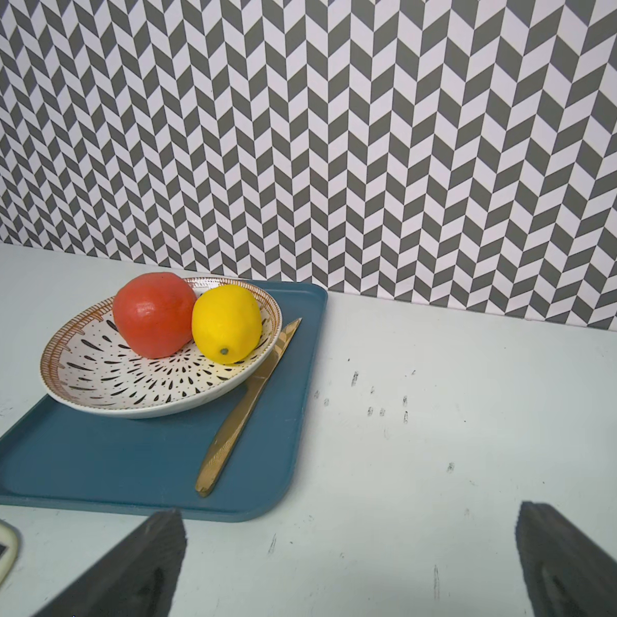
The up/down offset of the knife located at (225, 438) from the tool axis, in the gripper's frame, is 4in down.
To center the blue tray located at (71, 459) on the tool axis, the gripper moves 7in to the left and 5in down.
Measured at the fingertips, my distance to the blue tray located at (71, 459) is 10in.
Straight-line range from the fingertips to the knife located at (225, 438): 7in.
